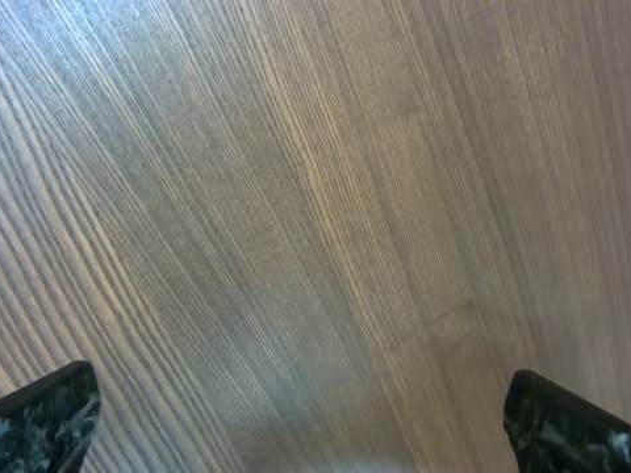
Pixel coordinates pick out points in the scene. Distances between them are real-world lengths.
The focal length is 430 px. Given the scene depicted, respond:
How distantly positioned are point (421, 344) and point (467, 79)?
0.688ft

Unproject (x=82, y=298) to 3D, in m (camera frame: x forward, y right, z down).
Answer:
(0.245, -0.136, 0.036)

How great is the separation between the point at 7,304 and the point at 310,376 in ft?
0.649

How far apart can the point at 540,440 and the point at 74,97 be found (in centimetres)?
25.3

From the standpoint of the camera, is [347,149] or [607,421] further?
[347,149]

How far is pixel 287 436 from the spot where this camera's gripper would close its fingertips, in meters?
0.249

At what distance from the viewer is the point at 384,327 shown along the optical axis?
0.331m

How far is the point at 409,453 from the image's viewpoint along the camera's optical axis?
0.365 metres

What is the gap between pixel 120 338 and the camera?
0.845 ft

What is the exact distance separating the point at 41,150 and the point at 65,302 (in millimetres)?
86

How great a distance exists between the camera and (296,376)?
309 millimetres

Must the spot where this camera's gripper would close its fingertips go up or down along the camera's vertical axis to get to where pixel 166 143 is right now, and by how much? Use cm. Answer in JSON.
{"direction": "up", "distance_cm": 8.8}

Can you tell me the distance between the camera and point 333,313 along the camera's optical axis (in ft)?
1.022

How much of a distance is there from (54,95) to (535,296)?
1.310 feet

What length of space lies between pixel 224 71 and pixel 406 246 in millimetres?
178

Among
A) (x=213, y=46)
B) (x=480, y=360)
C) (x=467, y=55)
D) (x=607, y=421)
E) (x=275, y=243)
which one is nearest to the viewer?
(x=607, y=421)

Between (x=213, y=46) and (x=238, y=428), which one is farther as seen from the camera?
(x=238, y=428)

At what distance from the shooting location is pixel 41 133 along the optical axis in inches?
8.78

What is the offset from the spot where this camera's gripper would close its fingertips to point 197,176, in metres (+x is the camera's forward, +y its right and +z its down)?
(0.163, -0.069, -0.070)

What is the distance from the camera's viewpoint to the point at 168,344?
10.62 inches

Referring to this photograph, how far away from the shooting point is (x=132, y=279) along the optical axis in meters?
0.254

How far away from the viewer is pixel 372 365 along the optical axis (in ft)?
1.095

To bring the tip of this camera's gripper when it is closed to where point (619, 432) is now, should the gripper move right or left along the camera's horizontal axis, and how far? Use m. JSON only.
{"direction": "right", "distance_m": 0.050}

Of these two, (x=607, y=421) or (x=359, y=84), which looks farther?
(x=359, y=84)

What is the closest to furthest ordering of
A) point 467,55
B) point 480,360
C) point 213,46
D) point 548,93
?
point 213,46 < point 467,55 < point 548,93 < point 480,360

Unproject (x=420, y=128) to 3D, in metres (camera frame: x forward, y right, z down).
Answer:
(0.311, 0.076, -0.079)

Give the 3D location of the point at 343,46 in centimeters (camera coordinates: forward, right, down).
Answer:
(27.9, 1.8, -12.4)
